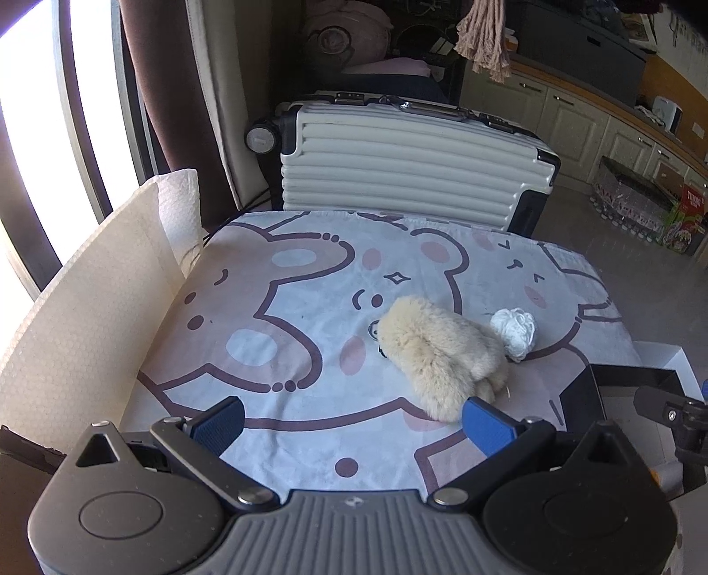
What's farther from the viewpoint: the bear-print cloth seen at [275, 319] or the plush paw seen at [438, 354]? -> the bear-print cloth
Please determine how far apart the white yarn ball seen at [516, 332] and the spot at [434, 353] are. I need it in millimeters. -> 127 mm
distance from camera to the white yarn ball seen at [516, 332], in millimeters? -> 363 mm
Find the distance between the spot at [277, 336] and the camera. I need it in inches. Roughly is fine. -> 15 in
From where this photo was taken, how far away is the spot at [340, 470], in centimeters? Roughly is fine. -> 30 cm
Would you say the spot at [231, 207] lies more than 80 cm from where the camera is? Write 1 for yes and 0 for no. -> 0
